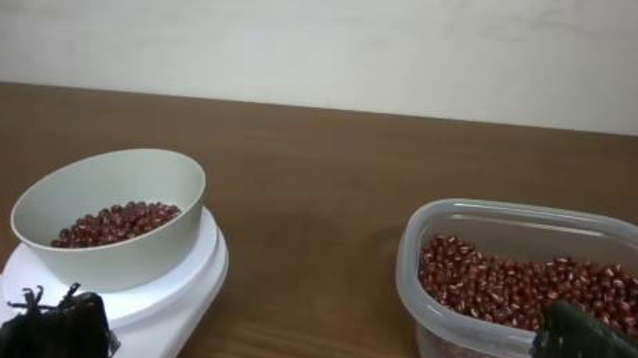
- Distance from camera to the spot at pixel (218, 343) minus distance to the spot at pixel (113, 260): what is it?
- About 0.040 meters further away.
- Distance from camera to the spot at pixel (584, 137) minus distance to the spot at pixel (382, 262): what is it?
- About 0.191 meters further away.
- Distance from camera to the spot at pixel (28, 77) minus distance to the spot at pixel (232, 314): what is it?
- About 0.423 meters further away.
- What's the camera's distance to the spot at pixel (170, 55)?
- Roughly 0.662 meters.
